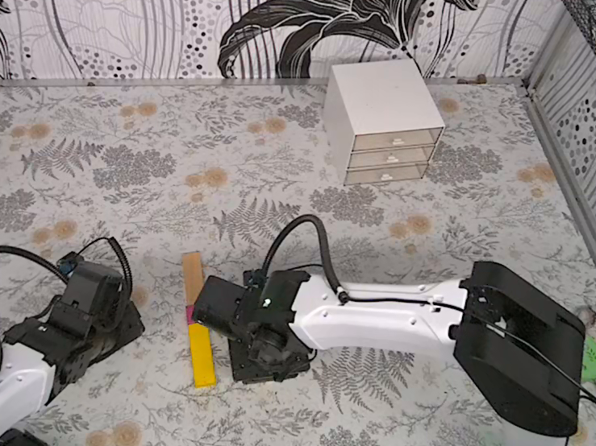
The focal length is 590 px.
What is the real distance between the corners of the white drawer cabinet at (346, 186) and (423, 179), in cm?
14.9
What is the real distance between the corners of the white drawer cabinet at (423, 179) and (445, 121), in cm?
14.3
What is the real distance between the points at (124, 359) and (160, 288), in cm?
11.9
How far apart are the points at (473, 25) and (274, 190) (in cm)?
52.9
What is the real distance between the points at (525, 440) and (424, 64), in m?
0.83
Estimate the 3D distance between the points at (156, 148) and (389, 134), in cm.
43.3
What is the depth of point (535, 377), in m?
0.46
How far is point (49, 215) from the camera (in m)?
1.03
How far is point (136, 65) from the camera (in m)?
1.25
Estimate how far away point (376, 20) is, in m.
1.17
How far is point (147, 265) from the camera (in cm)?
97.2
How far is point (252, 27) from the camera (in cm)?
117.7
